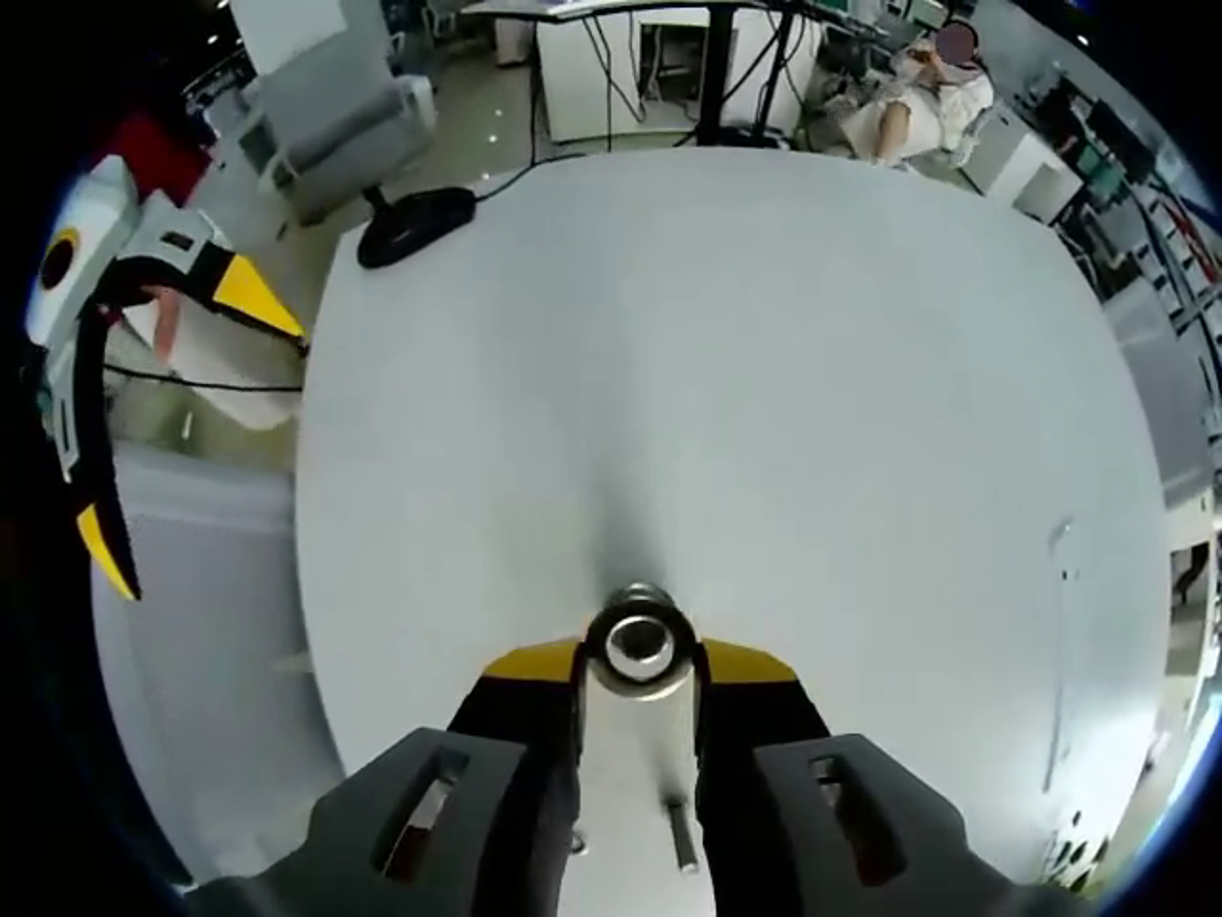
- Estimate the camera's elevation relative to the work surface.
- Approx. 207 mm
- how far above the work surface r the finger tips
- Approx. 70 mm
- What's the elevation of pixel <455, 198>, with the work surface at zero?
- Approx. 21 mm
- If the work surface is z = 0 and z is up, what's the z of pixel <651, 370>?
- Approx. 0 mm
